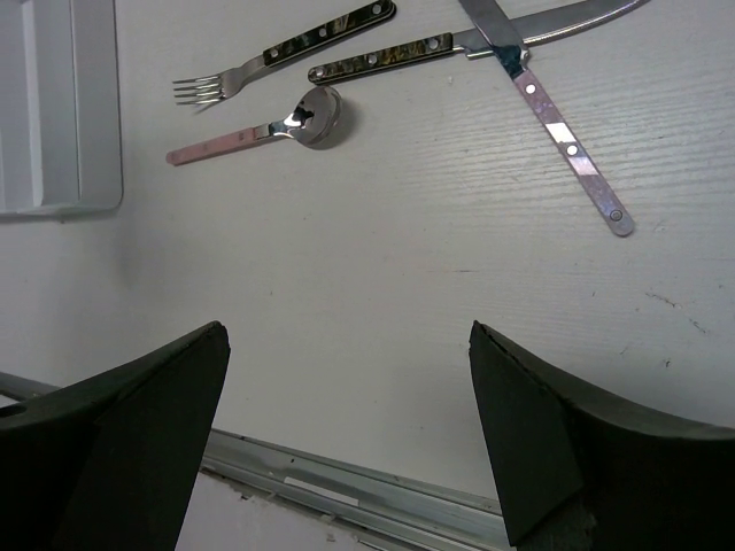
Which has the larger distance to the camera, the dark-handled knife at pixel x=391, y=55 or the pink-handled knife at pixel x=569, y=142?
Answer: dark-handled knife
Quick check: how far is the pink-handled knife at pixel x=569, y=142 from the dark-handled fork at pixel x=288, y=52 in m? Digits only.
Answer: 0.225
Between the dark-handled fork at pixel x=288, y=52 and the spot at x=473, y=266, which is at greater depth?
Answer: dark-handled fork at pixel x=288, y=52
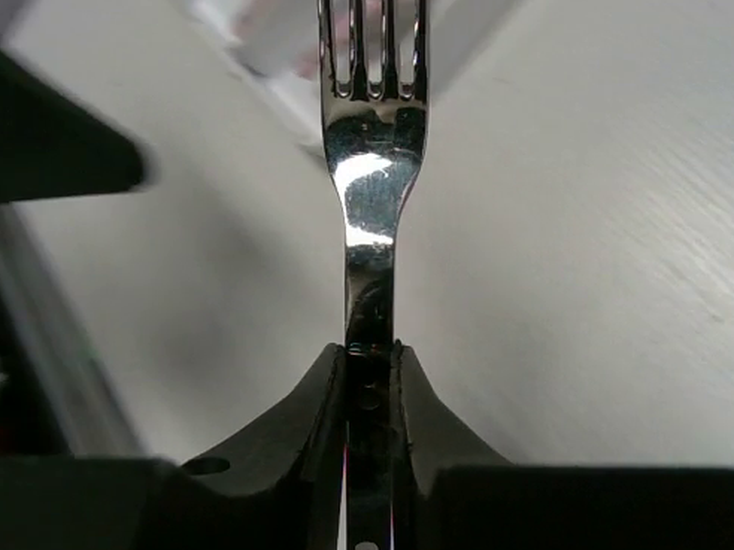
Which has the larger distance to the camera, the spot at x=566, y=200 or the spot at x=393, y=136?
Answer: spot at x=566, y=200
Quick check: how far is the spot at x=676, y=149 from the shiny four-tined metal fork at pixel x=367, y=212 in m? Digits only.
Answer: 0.178
Between the shiny four-tined metal fork at pixel x=367, y=212 and the spot at x=676, y=149, which is at greater depth?
Answer: spot at x=676, y=149
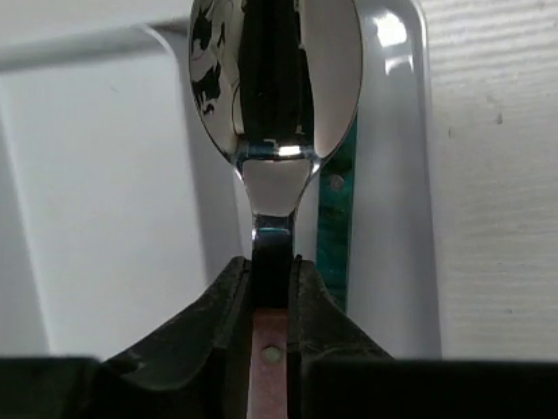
Which has the larger distance to the camera, the spoon at pixel x=275, y=39 or the spot at x=516, y=371?
Answer: spoon at pixel x=275, y=39
Quick check: how far is the tray at pixel x=395, y=31 from the spoon at pixel x=275, y=39 in m? Digits only.
Answer: 0.077
Between the spot at x=285, y=194 and the tray at pixel x=395, y=31, which is at greater depth?
Answer: tray at pixel x=395, y=31
